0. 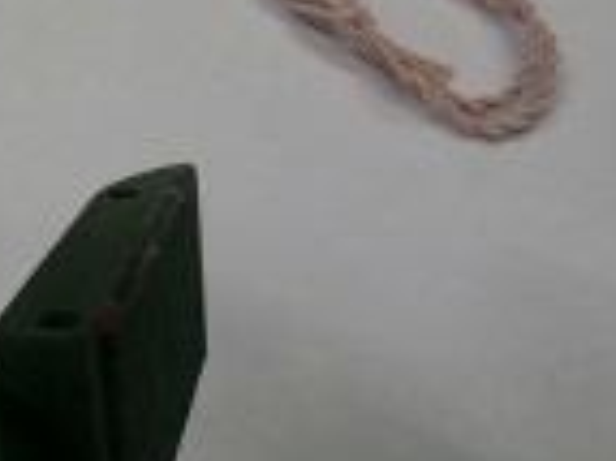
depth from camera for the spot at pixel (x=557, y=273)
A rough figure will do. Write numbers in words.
one hundred forty-three millimetres
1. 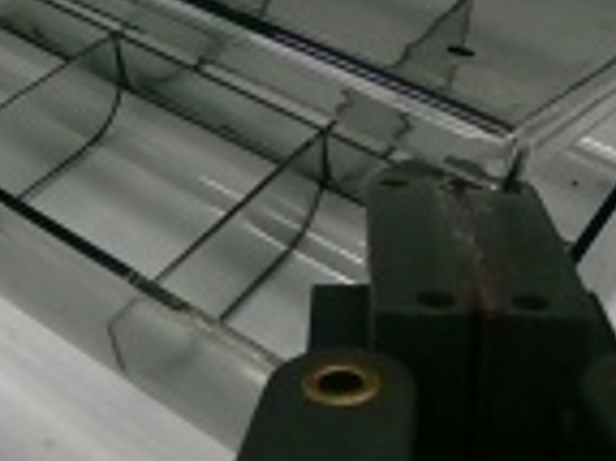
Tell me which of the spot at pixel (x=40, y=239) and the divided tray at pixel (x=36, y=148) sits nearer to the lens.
the spot at pixel (x=40, y=239)
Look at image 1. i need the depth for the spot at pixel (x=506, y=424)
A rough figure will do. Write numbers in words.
seventy-seven millimetres
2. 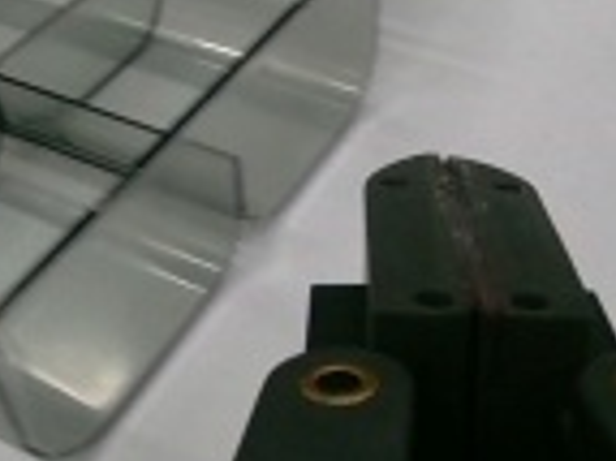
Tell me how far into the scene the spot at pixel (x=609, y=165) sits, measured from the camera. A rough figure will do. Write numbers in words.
two hundred five millimetres
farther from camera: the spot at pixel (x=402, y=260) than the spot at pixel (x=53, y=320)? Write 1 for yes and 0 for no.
0
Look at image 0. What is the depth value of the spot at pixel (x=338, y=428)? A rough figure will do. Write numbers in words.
one hundred twenty-seven millimetres
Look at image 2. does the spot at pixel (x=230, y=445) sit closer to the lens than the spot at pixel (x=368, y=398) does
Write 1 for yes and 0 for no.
0
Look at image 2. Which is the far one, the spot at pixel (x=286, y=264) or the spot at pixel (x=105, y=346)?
the spot at pixel (x=286, y=264)
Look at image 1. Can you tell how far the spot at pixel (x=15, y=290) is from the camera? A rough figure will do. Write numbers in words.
one hundred eighty-two millimetres
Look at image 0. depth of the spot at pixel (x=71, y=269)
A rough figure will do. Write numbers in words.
seventy-eight millimetres
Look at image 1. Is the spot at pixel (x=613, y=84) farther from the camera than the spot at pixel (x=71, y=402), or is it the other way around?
the spot at pixel (x=71, y=402)
